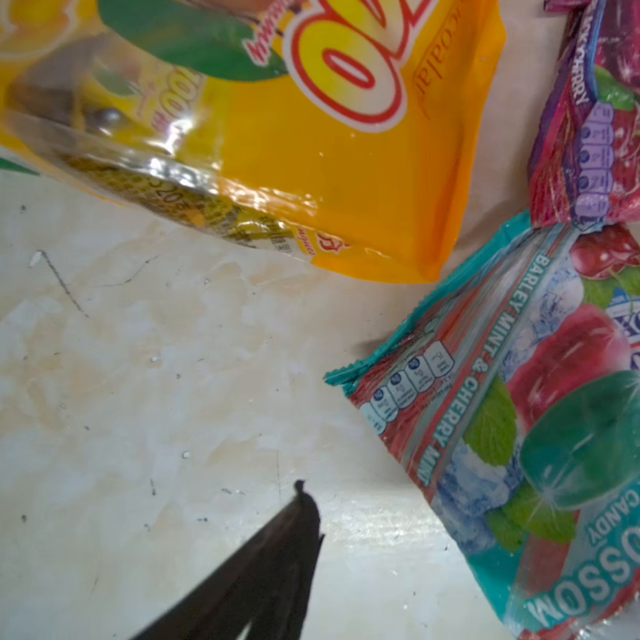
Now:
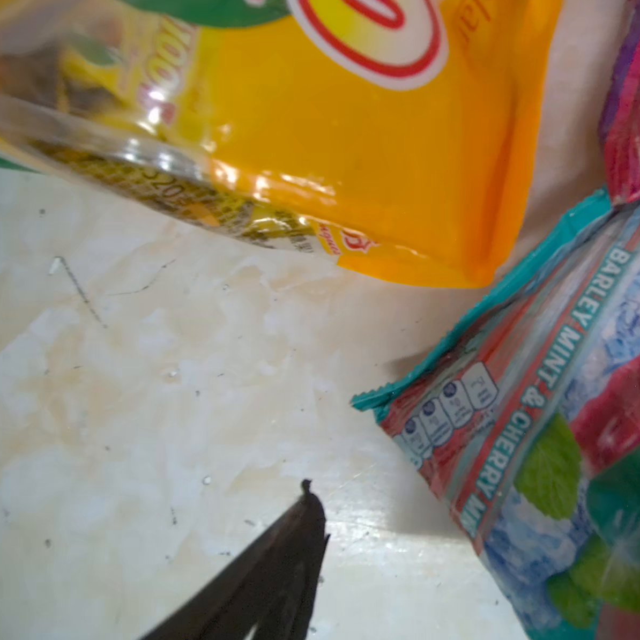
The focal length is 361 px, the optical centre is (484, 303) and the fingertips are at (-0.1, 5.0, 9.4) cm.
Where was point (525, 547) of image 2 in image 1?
[469, 488]
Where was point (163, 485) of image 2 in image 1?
[143, 460]
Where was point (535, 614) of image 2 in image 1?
[476, 539]
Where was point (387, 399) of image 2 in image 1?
[356, 375]
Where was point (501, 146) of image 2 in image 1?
[448, 176]
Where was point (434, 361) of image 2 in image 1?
[397, 341]
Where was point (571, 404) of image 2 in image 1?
[507, 369]
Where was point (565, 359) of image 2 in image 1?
[503, 336]
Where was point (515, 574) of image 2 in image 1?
[461, 509]
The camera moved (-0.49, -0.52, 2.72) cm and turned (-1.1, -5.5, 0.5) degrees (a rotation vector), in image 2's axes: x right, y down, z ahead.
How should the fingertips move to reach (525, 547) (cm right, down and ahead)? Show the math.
In image 1: (469, 488)
Lens distortion: small
Corrected for the turn = (469, 488) rotated by (1.1, 5.5, -0.5) degrees = (505, 479)
Parallax in y = 479 − 547 = -68 px
Pixels from centre = 479 − 303 = 176 px
Depth = (focal length × move down − pixels from centre × move ahead) / parallax = (361 × (-0.52) − 176 × 2.72) / (-68) = (-187.72 − 478.72) / (-68) = -666.44 / (-68) = 9.8 cm
Right of the camera ≈ 1.1 cm
Down from the camera ≈ 6.2 cm
Offset = (right, down, depth) − fingertips = (1.1, 6.2, 9.8) − (-0.1, 5.0, 9.4) = (1.2, 1.2, 0.4) cm
Would closing now pinch that exact spot? maybe
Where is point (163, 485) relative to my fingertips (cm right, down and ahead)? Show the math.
In image 1: (143, 460)
Lens distortion: small
Corrected for the turn = (143, 460) rotated by (1.1, 5.5, -0.5) degrees = (207, 442)
Parallax in x = 207 − 163 = 44 px
Pixels from centre = 207 − 484 = -277 px
Depth = (focal length × move right − pixels from centre × move ahead) / parallax = (361 × (-0.49) − (-277) × 2.72) / 44 = (-176.89 − (-753.44)) / 44 = 576.55 / 44 = 13.1 cm
Right of the camera ≈ -11.6 cm
Down from the camera ≈ 6.2 cm
Offset = (right, down, depth) − fingertips = (-11.6, 6.2, 13.1) − (-0.1, 5.0, 9.4) = (-11.5, 1.2, 3.7) cm
Would closing now pinch that exact spot? no
